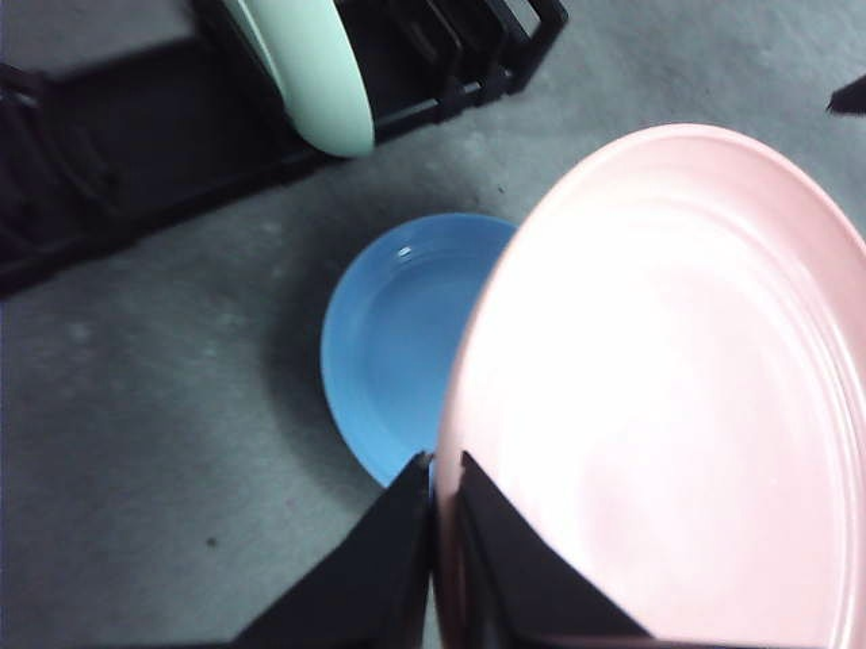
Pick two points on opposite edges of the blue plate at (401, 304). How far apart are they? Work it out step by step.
Real size: about 16.3 cm
Edges: (353, 452), (441, 215)
Apparent size = sqrt((441 - 353)^2 + (452 - 215)^2) = 253 px
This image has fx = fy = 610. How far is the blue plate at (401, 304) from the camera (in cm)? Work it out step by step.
Distance = focal length * real size / apparent size = 610 * 16.3 / 253 = 39.3 cm
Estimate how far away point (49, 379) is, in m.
0.33
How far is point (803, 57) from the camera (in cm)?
62.9
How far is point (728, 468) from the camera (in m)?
0.21
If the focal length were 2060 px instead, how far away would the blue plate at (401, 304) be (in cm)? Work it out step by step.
Distance = focal length * real size / apparent size = 2060 * 16.3 / 253 = 132.7 cm
